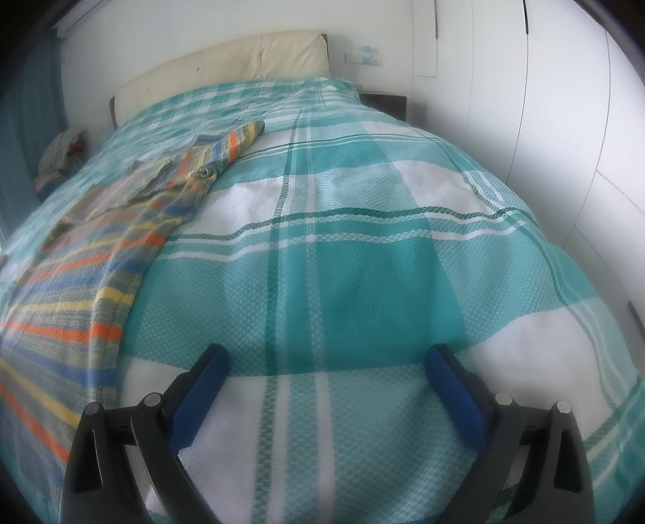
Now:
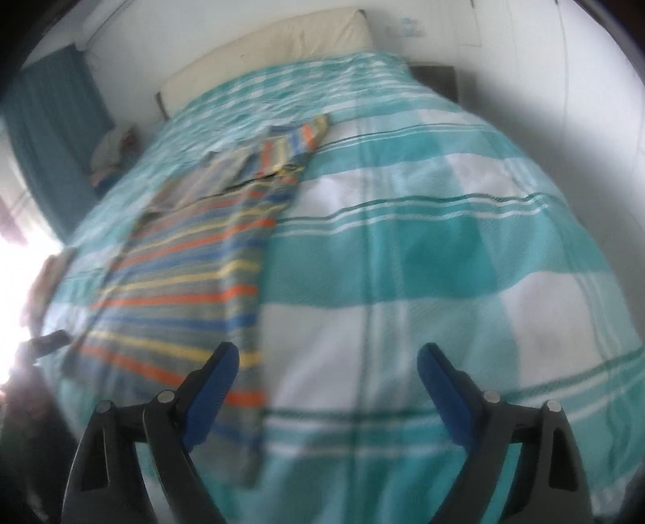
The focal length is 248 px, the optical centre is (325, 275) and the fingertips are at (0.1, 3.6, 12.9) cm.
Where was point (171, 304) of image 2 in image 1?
[48, 337]
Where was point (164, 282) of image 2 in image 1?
[50, 307]
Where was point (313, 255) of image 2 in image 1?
[200, 290]
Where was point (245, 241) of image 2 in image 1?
[124, 261]
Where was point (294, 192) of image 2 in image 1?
[200, 203]
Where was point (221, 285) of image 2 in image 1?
[90, 319]
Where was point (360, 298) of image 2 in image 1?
[256, 360]
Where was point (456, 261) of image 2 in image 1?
[407, 302]
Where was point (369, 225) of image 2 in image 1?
[278, 249]
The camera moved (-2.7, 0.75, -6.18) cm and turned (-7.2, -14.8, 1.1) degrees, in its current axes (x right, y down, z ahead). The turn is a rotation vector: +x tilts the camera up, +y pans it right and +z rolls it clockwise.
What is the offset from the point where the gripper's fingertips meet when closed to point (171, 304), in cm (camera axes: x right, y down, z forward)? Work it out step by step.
Match in image 1: (48, 337)
Lens distortion: too large to triangulate
Estimated depth: about 21.1 cm
Right of the camera: about -15.4 cm
Down from the camera: about 2.9 cm
From the fingertips = (right, down, depth) - fingertips = (-15.4, 2.9, 21.1) - (0.1, 3.6, 12.9) = (-15.5, -0.7, 8.2) cm
Would the fingertips close on that exact spot? no
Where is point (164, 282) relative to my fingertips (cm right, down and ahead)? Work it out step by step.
Match in image 1: (50, 307)
Lens distortion: too large to triangulate
Estimated depth: about 23.4 cm
Right of the camera: about -18.0 cm
Down from the camera: about 0.8 cm
From the fingertips = (right, down, depth) - fingertips = (-18.0, 0.8, 23.4) - (0.1, 3.6, 12.9) = (-18.1, -2.8, 10.5) cm
Would the fingertips close on that exact spot? no
